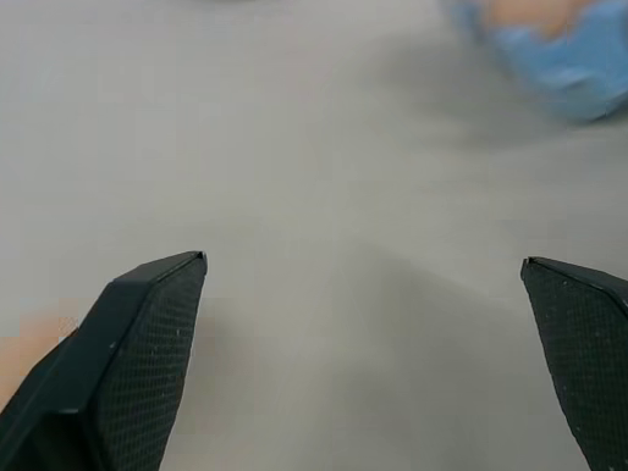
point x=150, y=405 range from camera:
2.8 in
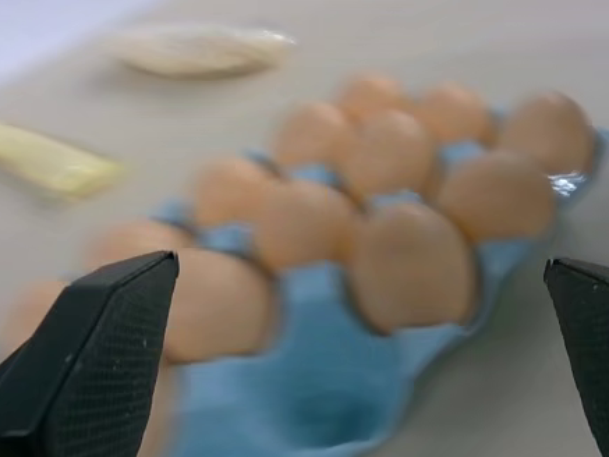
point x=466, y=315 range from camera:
7.0 in
